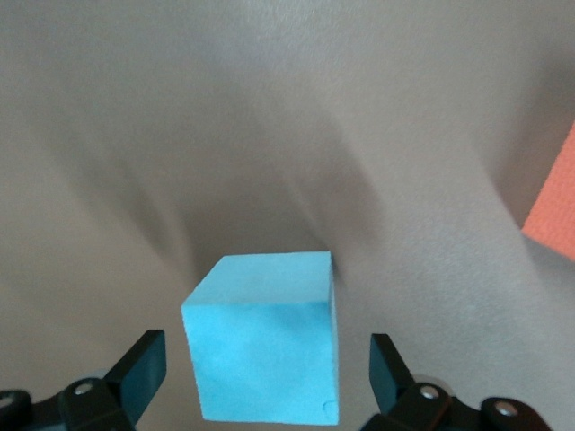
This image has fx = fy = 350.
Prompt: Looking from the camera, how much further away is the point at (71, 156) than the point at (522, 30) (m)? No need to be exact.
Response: 0.04m

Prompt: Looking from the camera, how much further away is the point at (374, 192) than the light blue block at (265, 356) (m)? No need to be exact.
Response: 0.04m

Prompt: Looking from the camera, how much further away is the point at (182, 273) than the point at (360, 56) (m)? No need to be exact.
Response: 0.04m

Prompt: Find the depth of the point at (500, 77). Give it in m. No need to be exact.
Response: 0.16m

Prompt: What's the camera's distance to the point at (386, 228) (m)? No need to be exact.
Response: 0.18m

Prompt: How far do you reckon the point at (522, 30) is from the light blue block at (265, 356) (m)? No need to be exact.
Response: 0.18m

